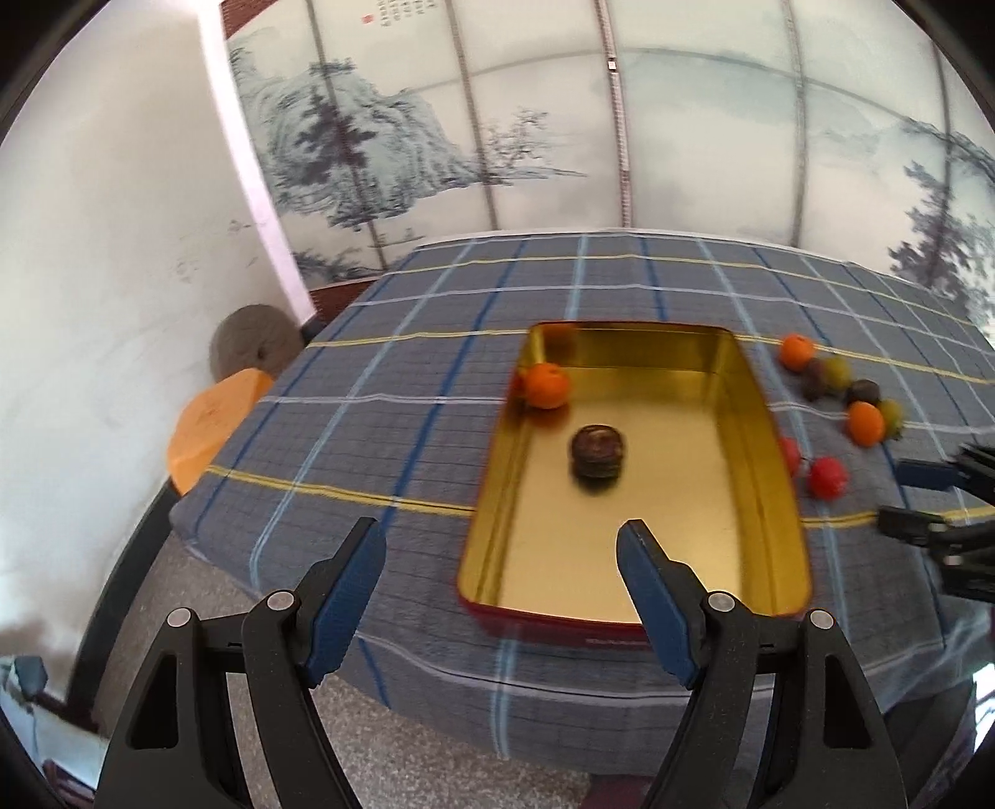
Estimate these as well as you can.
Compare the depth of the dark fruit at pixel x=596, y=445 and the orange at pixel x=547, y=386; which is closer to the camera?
the dark fruit
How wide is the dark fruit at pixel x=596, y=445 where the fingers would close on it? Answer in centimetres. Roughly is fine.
4 cm
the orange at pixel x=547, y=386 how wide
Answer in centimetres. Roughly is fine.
4 cm
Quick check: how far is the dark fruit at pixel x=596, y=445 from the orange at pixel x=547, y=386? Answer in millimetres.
66 mm
